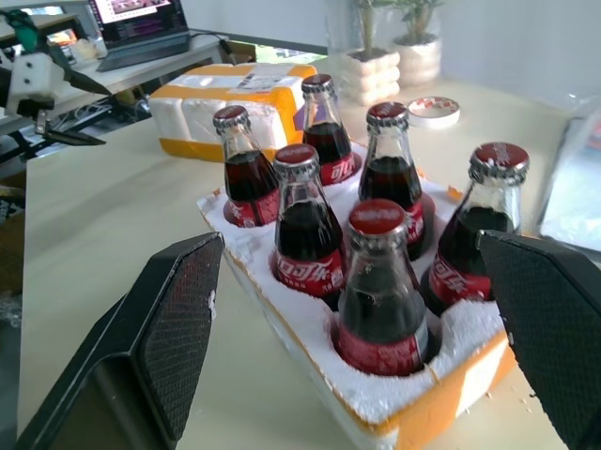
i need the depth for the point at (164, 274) about 7.0 centimeters
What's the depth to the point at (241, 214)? about 31.4 centimeters
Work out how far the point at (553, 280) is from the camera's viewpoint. about 7.1 centimeters
